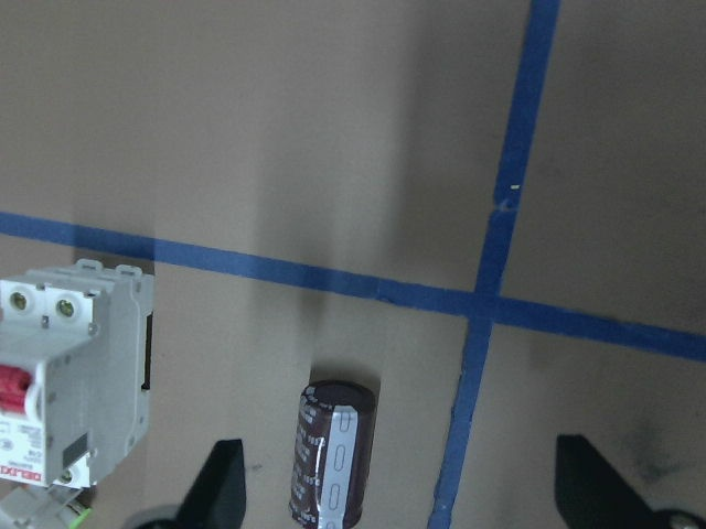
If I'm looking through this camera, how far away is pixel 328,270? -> About 0.207 meters from the camera.
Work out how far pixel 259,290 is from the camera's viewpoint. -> 0.213 meters.
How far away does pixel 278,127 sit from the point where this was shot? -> Depth: 0.199 meters.
